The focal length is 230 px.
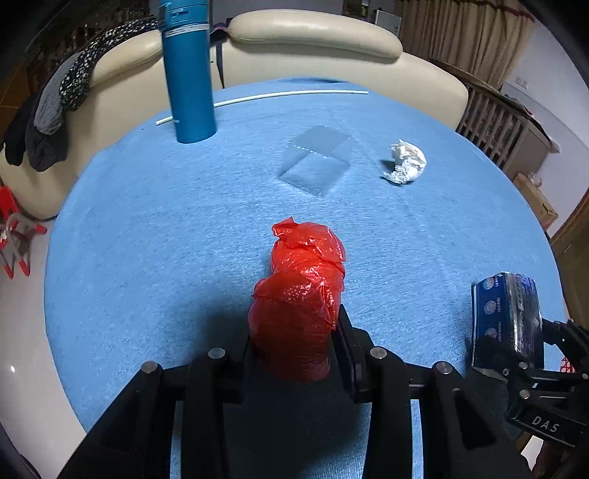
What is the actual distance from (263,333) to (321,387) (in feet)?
0.205

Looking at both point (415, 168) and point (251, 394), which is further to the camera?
point (415, 168)

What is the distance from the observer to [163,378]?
0.209 ft

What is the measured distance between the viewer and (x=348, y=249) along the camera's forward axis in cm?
17.5

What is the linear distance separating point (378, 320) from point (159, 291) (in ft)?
0.513

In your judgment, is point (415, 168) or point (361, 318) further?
point (415, 168)

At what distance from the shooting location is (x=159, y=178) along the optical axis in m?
0.219

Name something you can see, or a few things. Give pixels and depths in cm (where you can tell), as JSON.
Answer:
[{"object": "crumpled red plastic bag", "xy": [300, 294], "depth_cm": 8.8}, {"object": "clear plastic tray", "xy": [316, 162]}, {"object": "white rod", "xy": [265, 95], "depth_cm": 39.6}, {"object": "crumpled white tissue", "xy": [405, 165], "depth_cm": 21.5}, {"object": "tall blue flask", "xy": [189, 74], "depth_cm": 19.0}, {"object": "cream sofa", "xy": [313, 33]}]

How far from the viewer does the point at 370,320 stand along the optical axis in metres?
0.142

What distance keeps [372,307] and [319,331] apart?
0.247 feet

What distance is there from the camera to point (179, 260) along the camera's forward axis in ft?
0.521

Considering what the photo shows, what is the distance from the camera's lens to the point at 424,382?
0.063 meters

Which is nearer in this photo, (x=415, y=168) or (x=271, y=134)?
(x=415, y=168)

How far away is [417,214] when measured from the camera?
20.8 cm

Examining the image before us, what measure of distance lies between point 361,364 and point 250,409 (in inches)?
2.98

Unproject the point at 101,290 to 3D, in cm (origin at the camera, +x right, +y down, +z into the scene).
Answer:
(-15.9, 3.1, 13.5)

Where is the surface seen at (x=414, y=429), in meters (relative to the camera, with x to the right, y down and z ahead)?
(0.078, 0.113, 0.096)

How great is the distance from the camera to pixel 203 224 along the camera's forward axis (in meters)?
0.181
